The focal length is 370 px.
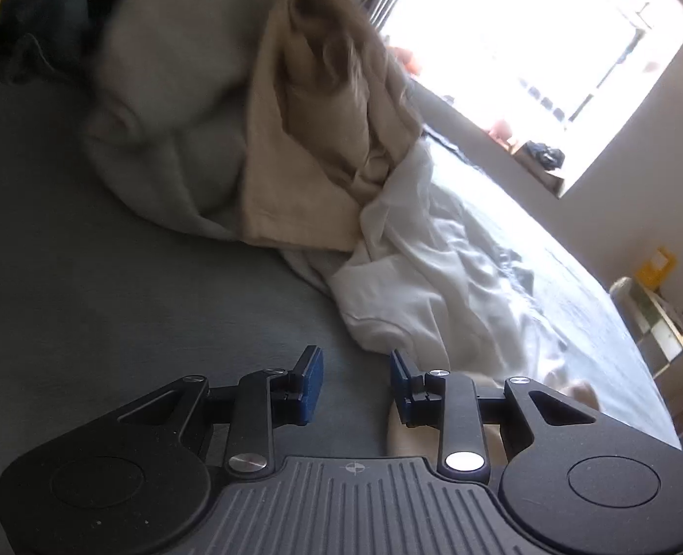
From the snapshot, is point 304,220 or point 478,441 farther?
point 304,220

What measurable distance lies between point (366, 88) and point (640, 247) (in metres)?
2.241

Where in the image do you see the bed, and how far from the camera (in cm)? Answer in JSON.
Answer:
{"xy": [85, 266], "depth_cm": 17.1}

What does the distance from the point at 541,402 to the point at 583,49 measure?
284.8cm

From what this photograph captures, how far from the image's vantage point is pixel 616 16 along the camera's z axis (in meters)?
1.451

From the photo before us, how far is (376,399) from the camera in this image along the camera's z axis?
0.230 m

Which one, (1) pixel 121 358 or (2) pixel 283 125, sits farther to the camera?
(2) pixel 283 125

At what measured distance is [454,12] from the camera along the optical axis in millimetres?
1859

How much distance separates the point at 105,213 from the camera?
20.3 centimetres

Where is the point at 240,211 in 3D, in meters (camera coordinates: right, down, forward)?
(-0.069, -0.045, 0.243)

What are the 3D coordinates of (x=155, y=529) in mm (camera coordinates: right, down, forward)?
(-30, 40, 43)

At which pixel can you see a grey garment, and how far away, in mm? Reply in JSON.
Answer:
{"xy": [168, 94], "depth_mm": 202}

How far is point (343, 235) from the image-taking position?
32.5 centimetres

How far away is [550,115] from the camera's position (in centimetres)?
213.0

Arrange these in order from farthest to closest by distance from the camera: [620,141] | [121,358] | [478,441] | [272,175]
[620,141] → [272,175] → [121,358] → [478,441]

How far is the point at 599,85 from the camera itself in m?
1.890

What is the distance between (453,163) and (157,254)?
0.983 m

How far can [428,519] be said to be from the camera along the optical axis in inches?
1.90

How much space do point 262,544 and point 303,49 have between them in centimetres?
32.6
